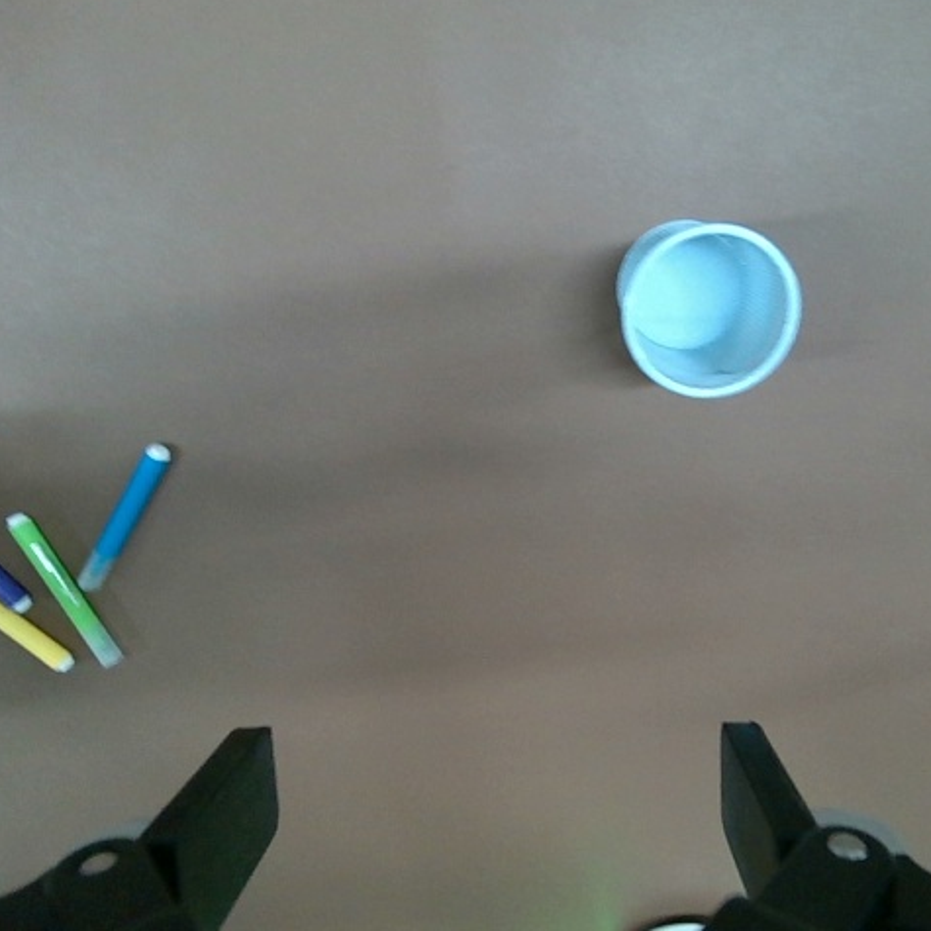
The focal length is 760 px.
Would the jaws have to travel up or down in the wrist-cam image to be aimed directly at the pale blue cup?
up
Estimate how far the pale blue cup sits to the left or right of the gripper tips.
right by 0.113 metres
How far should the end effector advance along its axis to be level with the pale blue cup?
0.326 metres
